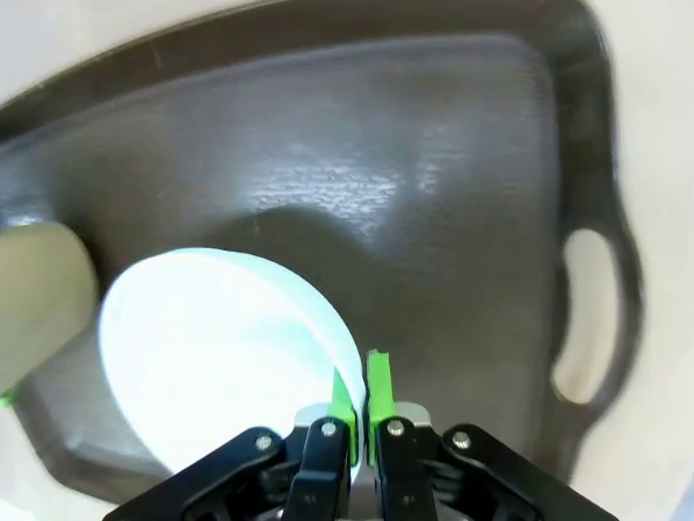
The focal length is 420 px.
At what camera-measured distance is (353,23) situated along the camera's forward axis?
0.476 ft

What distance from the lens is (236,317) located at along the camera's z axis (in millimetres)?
145

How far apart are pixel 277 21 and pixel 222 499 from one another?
0.525 ft

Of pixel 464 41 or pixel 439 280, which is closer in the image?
pixel 464 41

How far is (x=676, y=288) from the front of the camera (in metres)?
0.17

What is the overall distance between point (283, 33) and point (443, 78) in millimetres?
66

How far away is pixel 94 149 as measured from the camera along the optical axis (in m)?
0.19

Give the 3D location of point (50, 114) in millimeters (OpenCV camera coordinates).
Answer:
(-161, -79, 179)

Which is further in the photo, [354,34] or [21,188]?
[21,188]

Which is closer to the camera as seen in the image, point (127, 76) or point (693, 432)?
point (127, 76)

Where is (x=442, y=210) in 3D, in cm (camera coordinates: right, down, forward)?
(4.0, -2.1, 17.3)

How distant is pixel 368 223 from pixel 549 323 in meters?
0.10

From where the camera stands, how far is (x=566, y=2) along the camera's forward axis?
11.9 cm

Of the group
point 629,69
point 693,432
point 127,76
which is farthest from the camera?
point 693,432

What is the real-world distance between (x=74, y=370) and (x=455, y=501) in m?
0.26

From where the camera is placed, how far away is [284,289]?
0.395ft

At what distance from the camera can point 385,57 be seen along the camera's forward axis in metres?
0.16

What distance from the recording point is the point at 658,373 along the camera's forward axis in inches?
7.12

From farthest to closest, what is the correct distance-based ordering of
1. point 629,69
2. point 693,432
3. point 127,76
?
point 693,432, point 127,76, point 629,69

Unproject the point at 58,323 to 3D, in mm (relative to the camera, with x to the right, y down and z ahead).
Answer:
(-143, 31, 174)

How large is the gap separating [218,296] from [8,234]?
0.416 feet

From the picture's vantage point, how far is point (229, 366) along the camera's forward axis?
6.19 inches

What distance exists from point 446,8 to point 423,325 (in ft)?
0.45
